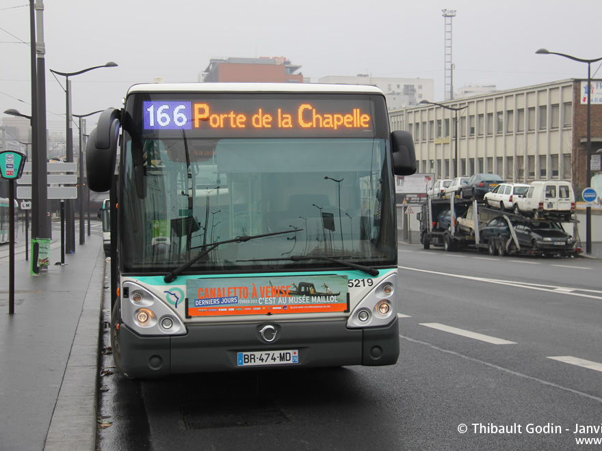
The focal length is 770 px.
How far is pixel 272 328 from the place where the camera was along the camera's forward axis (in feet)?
19.6

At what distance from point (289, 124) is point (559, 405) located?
10.4 ft

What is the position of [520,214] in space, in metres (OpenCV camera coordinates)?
(9.39, -0.48, 32.95)

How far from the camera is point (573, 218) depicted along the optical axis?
1313 inches

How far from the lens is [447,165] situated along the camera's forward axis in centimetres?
7362

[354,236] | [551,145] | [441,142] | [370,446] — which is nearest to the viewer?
[370,446]

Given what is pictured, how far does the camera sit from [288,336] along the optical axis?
19.6 ft

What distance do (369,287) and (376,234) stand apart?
44 cm

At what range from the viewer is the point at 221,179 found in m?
6.04

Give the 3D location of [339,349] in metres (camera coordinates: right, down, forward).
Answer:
(0.30, 0.97, 6.04)

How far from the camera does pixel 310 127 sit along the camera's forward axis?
631 cm

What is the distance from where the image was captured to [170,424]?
590 centimetres

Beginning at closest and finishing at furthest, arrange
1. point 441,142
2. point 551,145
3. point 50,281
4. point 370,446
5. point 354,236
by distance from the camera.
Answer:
point 370,446 < point 354,236 < point 50,281 < point 551,145 < point 441,142

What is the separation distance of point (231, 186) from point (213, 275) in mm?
707

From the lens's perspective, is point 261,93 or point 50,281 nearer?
point 261,93

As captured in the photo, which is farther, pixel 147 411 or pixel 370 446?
pixel 147 411

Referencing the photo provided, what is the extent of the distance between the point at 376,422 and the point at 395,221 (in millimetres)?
1560

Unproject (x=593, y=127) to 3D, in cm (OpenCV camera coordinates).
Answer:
(2106, -707, 5532)

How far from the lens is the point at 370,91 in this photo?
255 inches

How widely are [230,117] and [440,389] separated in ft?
10.0

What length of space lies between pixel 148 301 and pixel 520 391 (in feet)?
11.1

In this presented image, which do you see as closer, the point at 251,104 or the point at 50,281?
the point at 251,104

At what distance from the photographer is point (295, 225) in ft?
19.9
